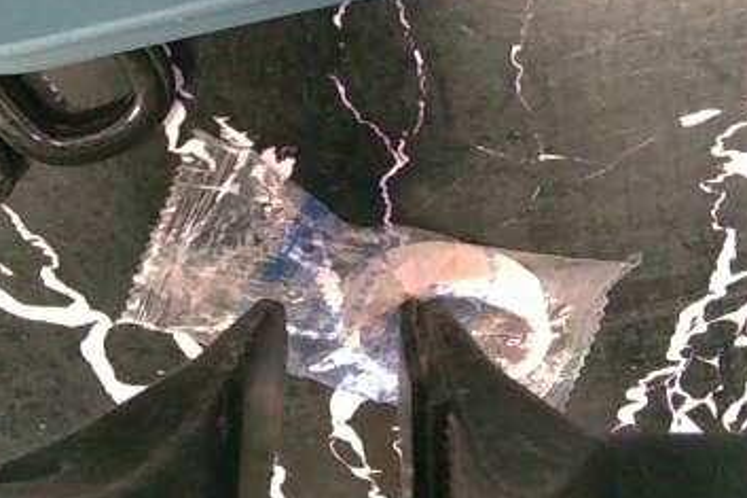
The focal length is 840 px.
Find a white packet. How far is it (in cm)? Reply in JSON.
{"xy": [242, 238], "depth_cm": 14.8}
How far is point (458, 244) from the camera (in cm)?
15.3
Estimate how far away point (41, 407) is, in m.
0.182
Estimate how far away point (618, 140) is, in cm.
14.0
